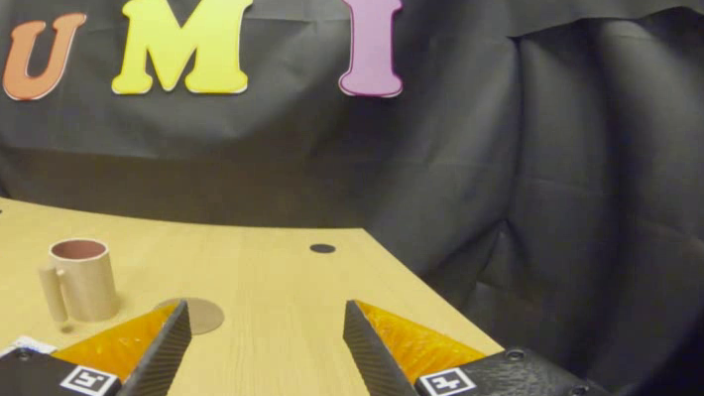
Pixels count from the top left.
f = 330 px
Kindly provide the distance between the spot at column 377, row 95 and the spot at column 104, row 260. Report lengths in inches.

From the spot at column 377, row 95 to the spot at column 104, row 260 it is 26 in.

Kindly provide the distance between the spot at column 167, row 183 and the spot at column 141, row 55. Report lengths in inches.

From the spot at column 167, row 183 to the spot at column 141, row 55 it is 16 in.

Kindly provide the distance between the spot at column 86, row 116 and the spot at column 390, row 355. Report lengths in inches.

From the spot at column 86, row 116 to the spot at column 390, row 355 it is 35 in.

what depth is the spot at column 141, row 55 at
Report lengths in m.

The z-distance from the camera to the spot at column 141, row 55 is 0.60 m.

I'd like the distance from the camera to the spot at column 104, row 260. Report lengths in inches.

In this image, the depth of the spot at column 104, row 260 is roughly 11 in.

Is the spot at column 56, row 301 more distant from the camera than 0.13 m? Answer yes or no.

Yes.

